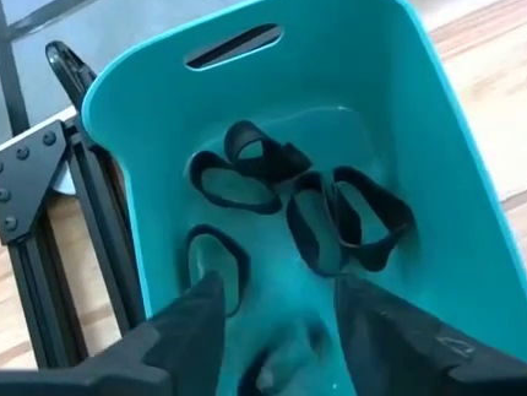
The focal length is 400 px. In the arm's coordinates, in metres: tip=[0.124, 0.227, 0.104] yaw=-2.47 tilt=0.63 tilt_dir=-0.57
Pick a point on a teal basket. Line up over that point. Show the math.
Teal basket: pixel (341, 87)
Going straight down, the gripper lands at: (311, 302)
Offset right in the picture ≈ 0.023 m
Offset up in the picture ≈ 0.111 m
Picture right, in the arm's axes = (cos(yaw), sin(yaw)) = (cos(-2.47), sin(-2.47)) = (-0.783, -0.622)
Picture up, in the arm's axes = (-sin(yaw), cos(yaw)) = (0.622, -0.783)
Move = offset right × picture right + offset up × picture up = 0.023 × (-0.783, -0.622) + 0.111 × (0.622, -0.783) = (0.051, -0.101) m
New position = tip + move = (0.124, 0.227) + (0.051, -0.101) = (0.175, 0.126) m
Distance to move = √(0.051² + (-0.101)²) = 0.113 m
Already lined up (within 0.02 m)? 0.113 ≥ 0.02, so no
